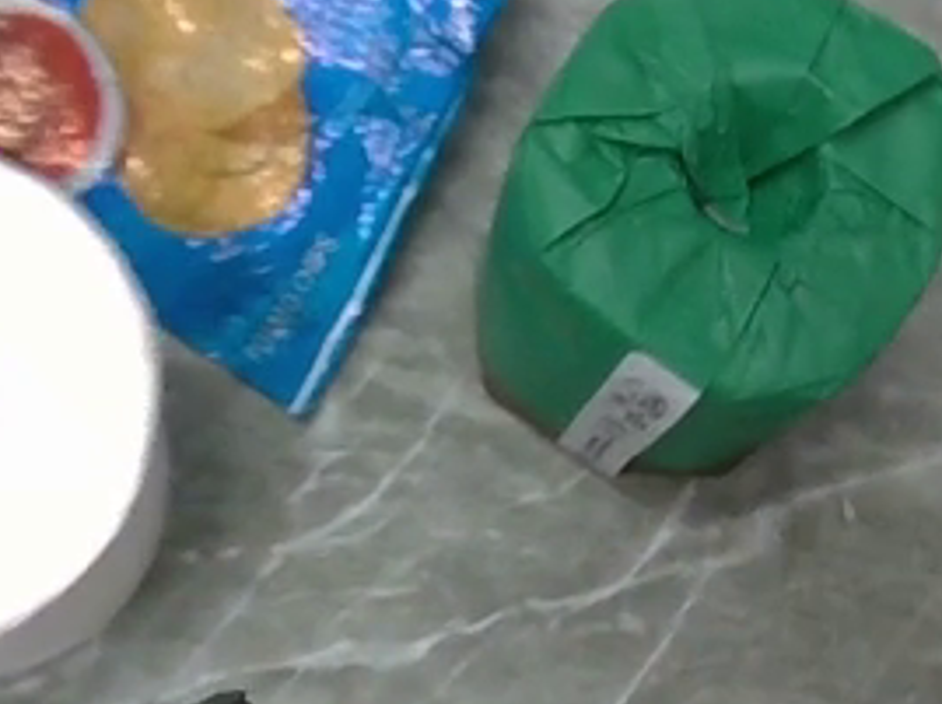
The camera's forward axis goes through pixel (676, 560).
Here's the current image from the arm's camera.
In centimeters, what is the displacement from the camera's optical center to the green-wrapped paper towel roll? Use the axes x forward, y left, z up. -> [33.4, -1.2, 8.3]
